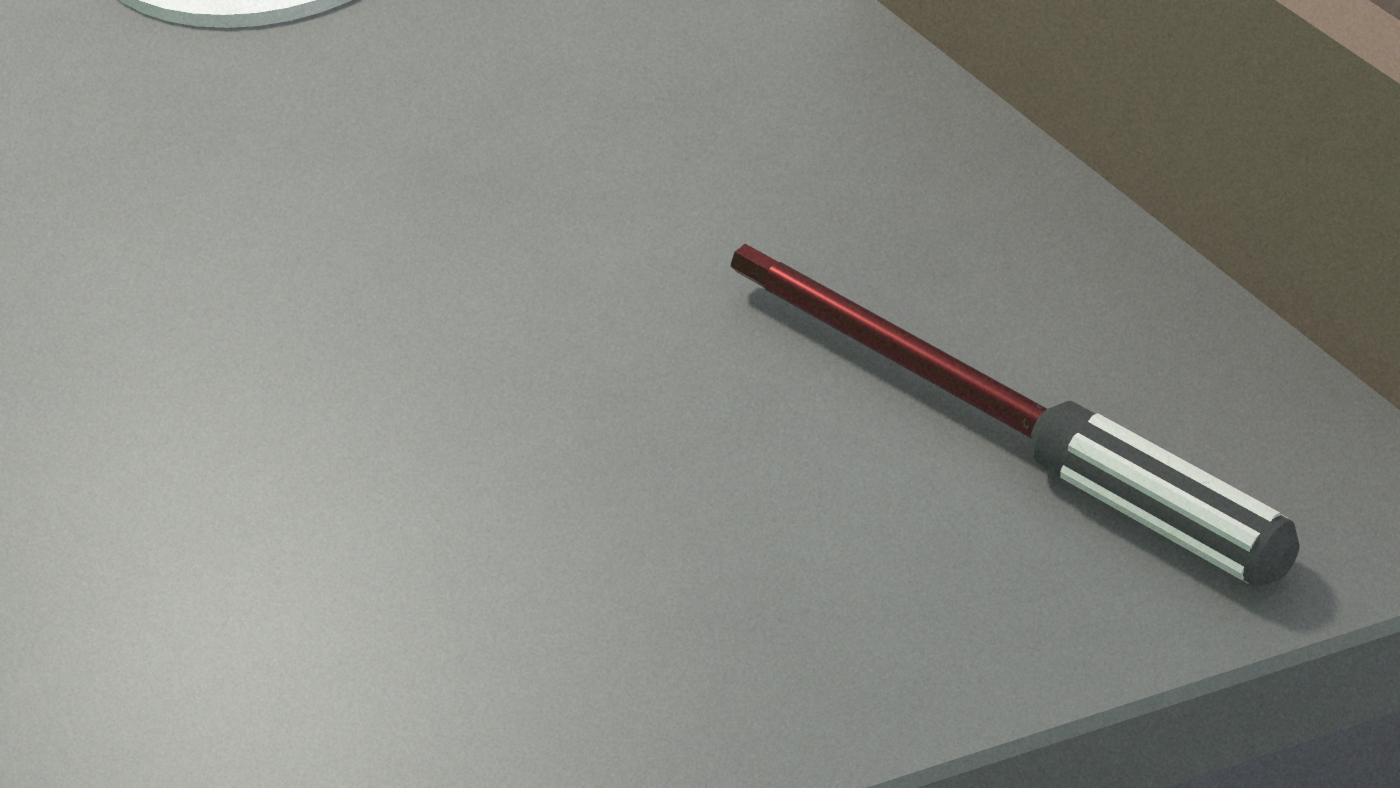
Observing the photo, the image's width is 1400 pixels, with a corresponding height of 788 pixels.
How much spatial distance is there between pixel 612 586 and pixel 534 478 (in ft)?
0.112

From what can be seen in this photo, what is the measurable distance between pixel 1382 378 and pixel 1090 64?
0.096m

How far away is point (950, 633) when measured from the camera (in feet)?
1.557

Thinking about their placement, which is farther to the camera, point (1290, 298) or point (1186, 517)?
point (1290, 298)

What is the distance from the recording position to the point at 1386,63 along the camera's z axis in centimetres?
46.7

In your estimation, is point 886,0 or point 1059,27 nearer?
point 1059,27

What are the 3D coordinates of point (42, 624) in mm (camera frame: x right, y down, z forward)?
(-129, 45, 491)

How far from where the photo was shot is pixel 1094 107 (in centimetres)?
55.4

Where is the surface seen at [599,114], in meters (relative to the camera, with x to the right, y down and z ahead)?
(-0.024, -0.066, 0.592)

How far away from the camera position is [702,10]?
618mm

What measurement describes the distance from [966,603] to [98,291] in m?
0.211

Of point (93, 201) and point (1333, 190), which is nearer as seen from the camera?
point (1333, 190)

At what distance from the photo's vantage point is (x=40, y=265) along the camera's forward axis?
567mm

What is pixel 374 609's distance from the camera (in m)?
0.488

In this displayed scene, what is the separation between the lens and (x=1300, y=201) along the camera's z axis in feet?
1.657

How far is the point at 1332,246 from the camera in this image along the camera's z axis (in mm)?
503

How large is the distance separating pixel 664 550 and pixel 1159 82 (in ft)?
0.478
